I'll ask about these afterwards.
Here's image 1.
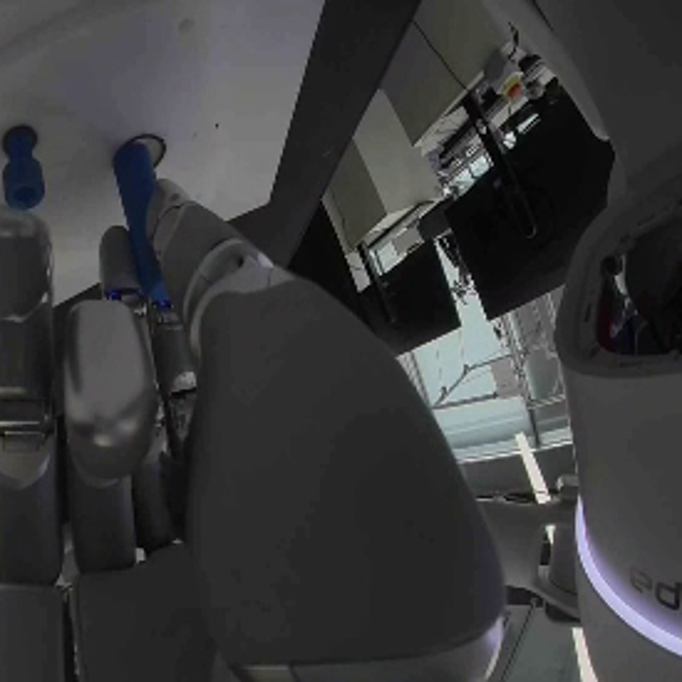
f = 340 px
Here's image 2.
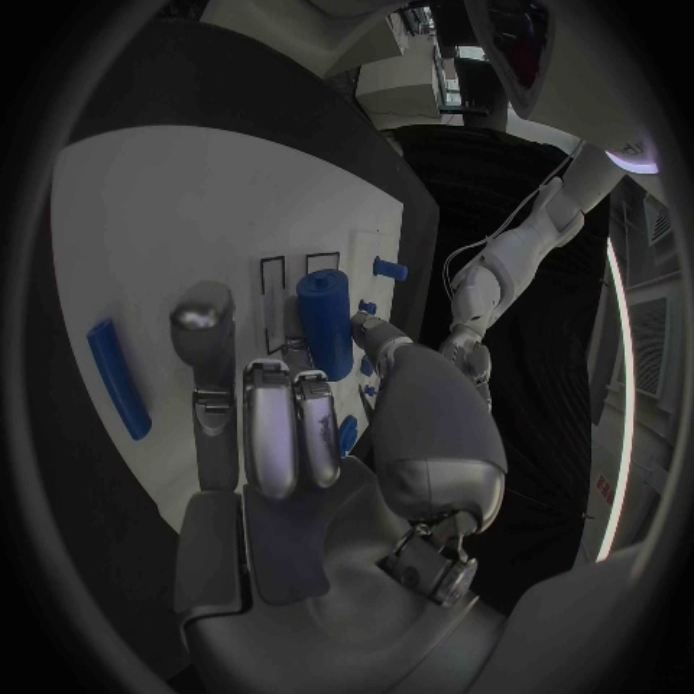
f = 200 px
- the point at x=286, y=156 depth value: 0.11 meters
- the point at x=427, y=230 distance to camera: 0.47 meters
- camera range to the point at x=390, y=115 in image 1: 1.47 meters
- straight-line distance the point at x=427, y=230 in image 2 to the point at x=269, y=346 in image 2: 0.51 meters
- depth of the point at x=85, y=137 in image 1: 0.09 meters
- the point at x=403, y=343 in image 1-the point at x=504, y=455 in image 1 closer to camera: the point at x=403, y=343 in image 1
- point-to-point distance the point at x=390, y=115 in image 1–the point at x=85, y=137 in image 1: 1.63 meters
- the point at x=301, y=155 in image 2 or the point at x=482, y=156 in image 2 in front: the point at x=301, y=155 in image 2
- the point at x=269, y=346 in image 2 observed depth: 0.14 meters
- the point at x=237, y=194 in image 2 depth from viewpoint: 0.10 meters
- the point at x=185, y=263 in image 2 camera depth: 0.08 meters
